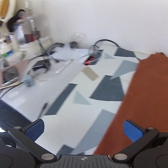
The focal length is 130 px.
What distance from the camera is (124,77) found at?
17.33 inches

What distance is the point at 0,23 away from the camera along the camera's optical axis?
2.207ft

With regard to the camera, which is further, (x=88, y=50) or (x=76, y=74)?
(x=88, y=50)

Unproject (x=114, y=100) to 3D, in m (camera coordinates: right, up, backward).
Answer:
(0.090, -0.047, -0.361)

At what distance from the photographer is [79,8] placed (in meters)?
0.583

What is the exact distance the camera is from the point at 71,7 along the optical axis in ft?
1.943

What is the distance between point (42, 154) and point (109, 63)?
0.514m

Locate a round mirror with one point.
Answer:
[6,7]

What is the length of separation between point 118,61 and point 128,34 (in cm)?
16.6

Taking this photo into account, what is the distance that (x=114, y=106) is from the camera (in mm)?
340

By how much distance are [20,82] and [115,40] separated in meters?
0.499

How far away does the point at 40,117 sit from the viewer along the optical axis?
0.316 m

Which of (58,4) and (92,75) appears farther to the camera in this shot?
(58,4)

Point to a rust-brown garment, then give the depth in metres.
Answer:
(167,97), 0.328 metres

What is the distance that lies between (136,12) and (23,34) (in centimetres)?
60.5

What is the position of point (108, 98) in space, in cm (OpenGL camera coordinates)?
(7.3, -4.4, -37.0)

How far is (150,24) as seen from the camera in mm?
487

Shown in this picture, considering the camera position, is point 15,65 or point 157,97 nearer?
point 157,97

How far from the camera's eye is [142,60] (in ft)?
1.616
